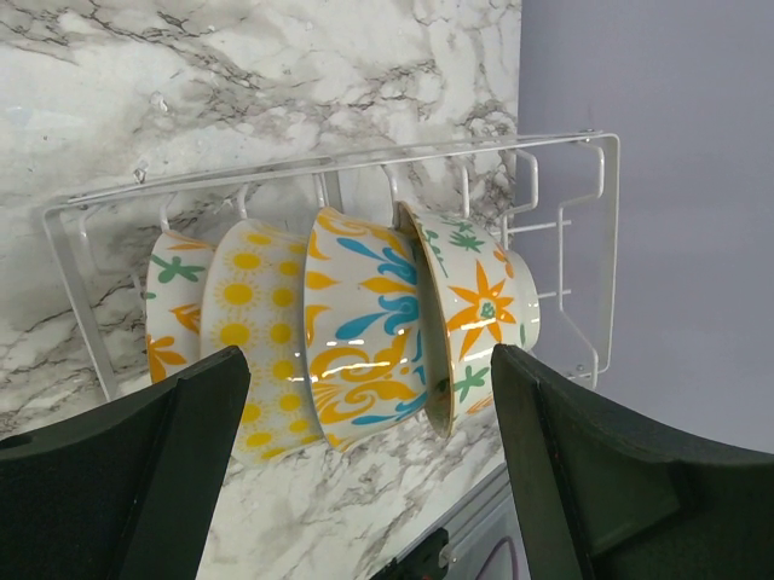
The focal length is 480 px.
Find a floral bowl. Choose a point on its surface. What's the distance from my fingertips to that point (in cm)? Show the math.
Where the fingertips would meet: at (368, 355), depth ~ 14.9 cm
Floral bowl: at (360, 305), depth ~ 18.5 cm
Ahead = object depth - fingertip depth = 18.5 - 14.9 = 3.6 cm
Right of the fingertips ~ -0.5 cm
Down from the fingertips ~ -1.5 cm
Total distance = sqrt(ahead**2 + right**2 + down**2) = sqrt(3.6**2 + (-0.5)**2 + (-1.5)**2) = 3.9 cm
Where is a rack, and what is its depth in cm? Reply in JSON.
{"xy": [68, 216], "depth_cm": 24.9}
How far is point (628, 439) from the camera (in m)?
0.076
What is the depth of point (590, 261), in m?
0.607
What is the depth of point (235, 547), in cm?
36.3
